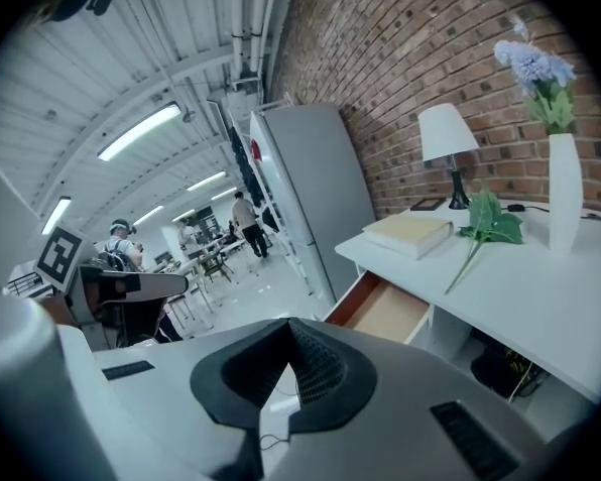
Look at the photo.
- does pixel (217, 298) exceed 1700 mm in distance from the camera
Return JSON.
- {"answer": true}
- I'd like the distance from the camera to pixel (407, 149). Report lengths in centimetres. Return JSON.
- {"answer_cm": 63.2}
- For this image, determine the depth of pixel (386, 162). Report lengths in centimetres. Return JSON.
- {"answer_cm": 79.6}
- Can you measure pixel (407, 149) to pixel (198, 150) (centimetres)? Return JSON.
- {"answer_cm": 361.9}
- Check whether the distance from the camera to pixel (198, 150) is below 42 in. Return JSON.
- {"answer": false}
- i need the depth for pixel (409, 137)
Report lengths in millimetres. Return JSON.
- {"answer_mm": 585}
